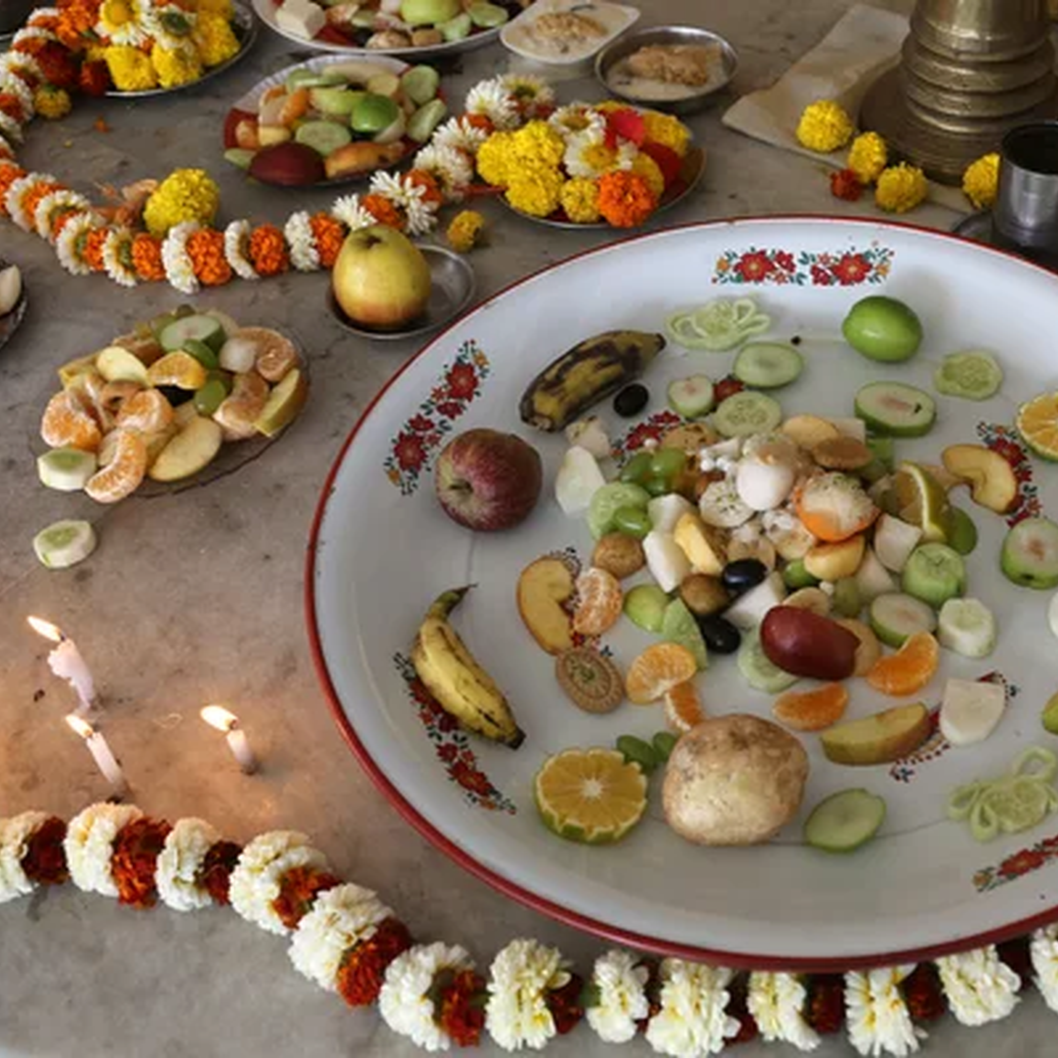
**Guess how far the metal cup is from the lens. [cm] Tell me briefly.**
Approximately 119 centimetres.

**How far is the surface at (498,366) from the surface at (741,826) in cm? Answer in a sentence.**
My estimate is 38 centimetres.

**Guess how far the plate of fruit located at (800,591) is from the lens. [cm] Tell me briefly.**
107 centimetres or so.

